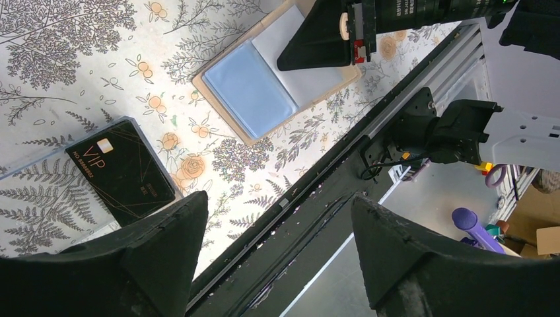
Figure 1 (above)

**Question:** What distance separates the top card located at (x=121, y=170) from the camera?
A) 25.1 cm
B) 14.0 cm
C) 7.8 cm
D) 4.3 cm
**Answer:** A) 25.1 cm

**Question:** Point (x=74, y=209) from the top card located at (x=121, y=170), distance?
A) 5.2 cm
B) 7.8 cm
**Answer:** B) 7.8 cm

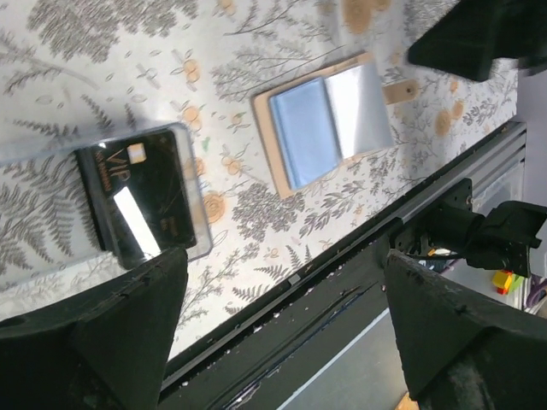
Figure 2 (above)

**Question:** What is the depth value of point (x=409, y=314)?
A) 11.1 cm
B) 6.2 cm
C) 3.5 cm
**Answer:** A) 11.1 cm

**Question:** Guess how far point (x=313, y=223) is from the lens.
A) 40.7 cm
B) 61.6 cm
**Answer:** A) 40.7 cm

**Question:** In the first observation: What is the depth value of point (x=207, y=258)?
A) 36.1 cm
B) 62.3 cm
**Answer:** A) 36.1 cm

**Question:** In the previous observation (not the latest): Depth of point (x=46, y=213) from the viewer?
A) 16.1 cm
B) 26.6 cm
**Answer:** B) 26.6 cm

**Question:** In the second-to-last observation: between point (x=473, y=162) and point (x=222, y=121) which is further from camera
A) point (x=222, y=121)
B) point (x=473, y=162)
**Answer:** B) point (x=473, y=162)

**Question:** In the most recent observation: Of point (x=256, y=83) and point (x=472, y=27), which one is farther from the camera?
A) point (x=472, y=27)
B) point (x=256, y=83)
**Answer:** B) point (x=256, y=83)

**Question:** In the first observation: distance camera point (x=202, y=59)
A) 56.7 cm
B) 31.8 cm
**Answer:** B) 31.8 cm

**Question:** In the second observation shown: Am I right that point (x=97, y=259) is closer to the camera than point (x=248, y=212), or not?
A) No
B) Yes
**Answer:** B) Yes

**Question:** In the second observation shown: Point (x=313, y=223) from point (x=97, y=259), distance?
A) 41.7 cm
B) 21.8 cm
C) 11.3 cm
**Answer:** B) 21.8 cm

